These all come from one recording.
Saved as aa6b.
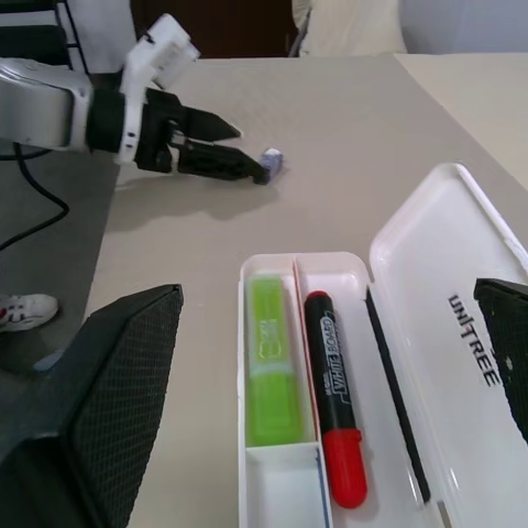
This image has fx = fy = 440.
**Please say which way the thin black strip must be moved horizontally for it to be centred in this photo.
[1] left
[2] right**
1

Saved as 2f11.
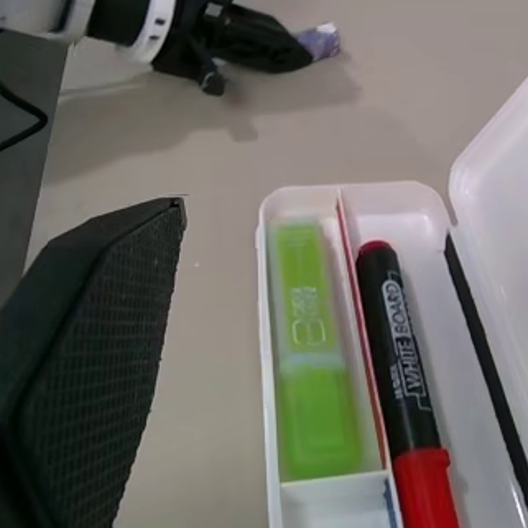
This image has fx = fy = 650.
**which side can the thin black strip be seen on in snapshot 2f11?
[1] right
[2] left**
1

